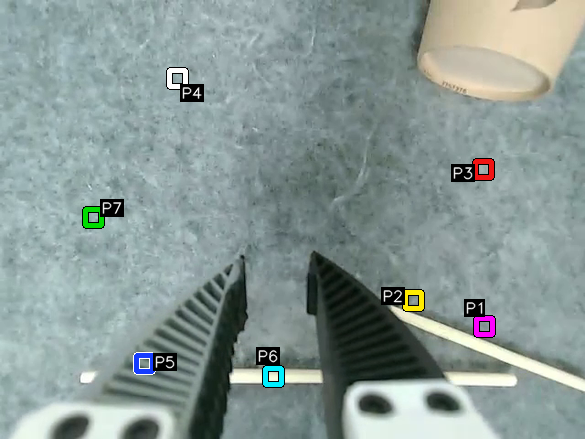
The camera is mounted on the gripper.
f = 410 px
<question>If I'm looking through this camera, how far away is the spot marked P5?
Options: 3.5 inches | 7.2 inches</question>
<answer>3.5 inches</answer>
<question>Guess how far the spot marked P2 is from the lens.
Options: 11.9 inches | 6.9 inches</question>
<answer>6.9 inches</answer>
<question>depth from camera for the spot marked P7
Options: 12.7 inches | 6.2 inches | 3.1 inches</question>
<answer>6.2 inches</answer>
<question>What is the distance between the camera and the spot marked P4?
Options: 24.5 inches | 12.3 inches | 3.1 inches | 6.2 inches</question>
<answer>6.2 inches</answer>
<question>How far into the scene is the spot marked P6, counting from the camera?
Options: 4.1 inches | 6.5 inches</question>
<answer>6.5 inches</answer>
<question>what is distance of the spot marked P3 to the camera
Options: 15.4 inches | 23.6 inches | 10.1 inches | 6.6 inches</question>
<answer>6.6 inches</answer>
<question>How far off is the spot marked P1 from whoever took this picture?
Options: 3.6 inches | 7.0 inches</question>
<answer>7.0 inches</answer>
